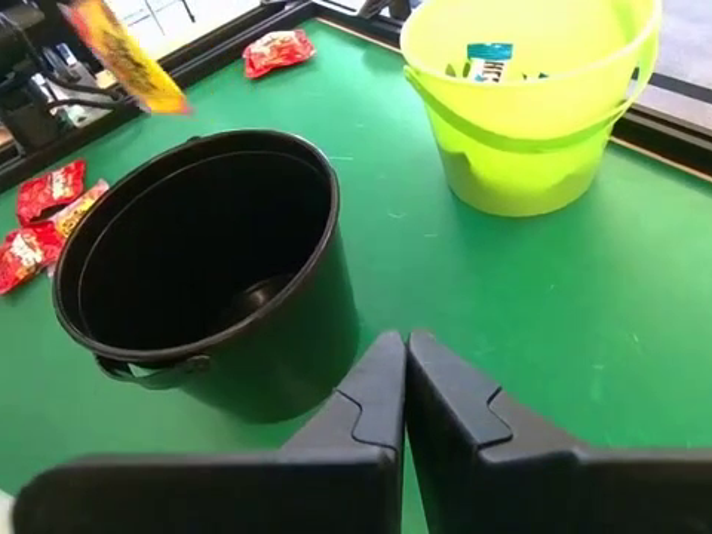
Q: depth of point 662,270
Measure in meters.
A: 0.289
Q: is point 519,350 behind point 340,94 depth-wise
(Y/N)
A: N
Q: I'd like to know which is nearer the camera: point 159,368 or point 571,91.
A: point 159,368
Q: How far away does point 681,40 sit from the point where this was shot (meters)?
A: 1.821
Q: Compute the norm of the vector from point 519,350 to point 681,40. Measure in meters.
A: 2.136
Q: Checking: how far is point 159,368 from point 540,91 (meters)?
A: 0.224
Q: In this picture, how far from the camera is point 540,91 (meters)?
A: 0.246
